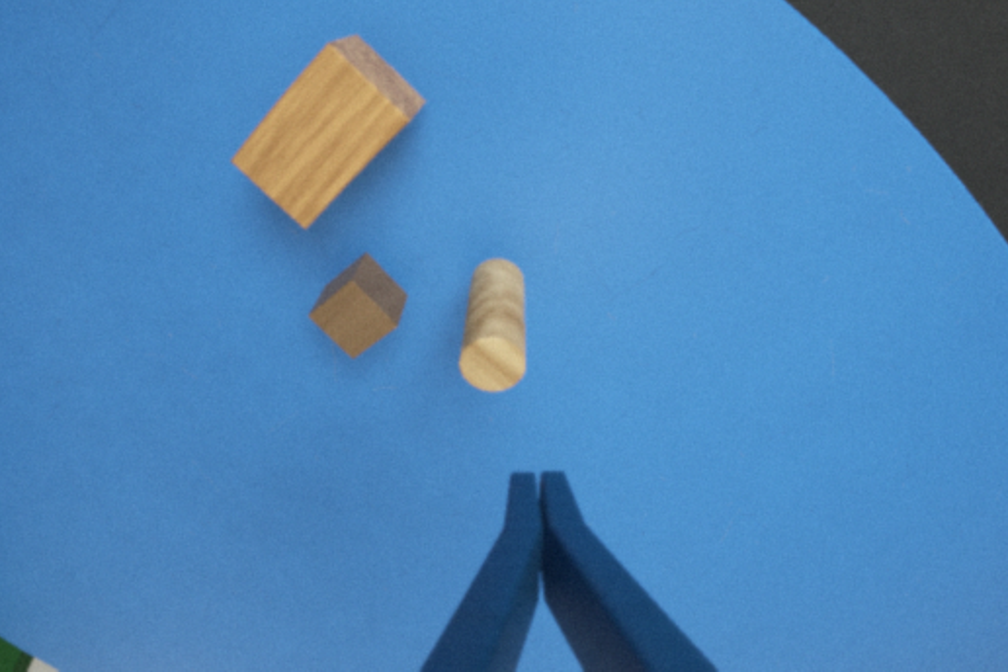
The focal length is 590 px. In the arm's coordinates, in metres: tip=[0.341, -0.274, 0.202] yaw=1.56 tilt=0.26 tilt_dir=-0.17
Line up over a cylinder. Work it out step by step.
Cylinder: at (495, 327)
Where the gripper would land: (527, 260)
Offset right in the image ≈ -0.012 m
Offset up in the image ≈ 0.001 m
Image right, in the arm's axes = (cos(yaw), sin(yaw)) = (cos(1.56), sin(1.56)) = (0.011, 1.000)
Image up, in the arm's axes = (-sin(yaw), cos(yaw)) = (-1.000, 0.011)
Move = offset right · image right + offset up · image up = -0.012 · (0.011, 1.000) + 0.001 · (-1.000, 0.011) = (-0.001, -0.012) m
New position = tip + move = (0.341, -0.274) + (-0.001, -0.012) = (0.340, -0.286) m
Distance to move = √((-0.001)² + (-0.012)²) = 0.012 m
Lined up before the move (within 0.02 m)? 0.012 < 0.02, so yes
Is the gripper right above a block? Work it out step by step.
Block: at (360, 305)
Where the gripper would land: (527, 260)
Offset right in the image ≈ -0.066 m
Offset up in the image ≈ -0.008 m
Image right, in the arm's axes = (cos(yaw), sin(yaw)) = (cos(1.56), sin(1.56)) = (0.011, 1.000)
Image up, in the arm's axes = (-sin(yaw), cos(yaw)) = (-1.000, 0.011)
Move = offset right · image right + offset up · image up = -0.066 · (0.011, 1.000) + (-0.008) · (-1.000, 0.011) = (0.007, -0.066) m
New position = tip + move = (0.341, -0.274) + (0.007, -0.066) = (0.348, -0.340) m
Distance to move = √(0.007² + (-0.066)²) = 0.066 m
Lined up (within 0.02 m)? 0.066 ≥ 0.02, so no
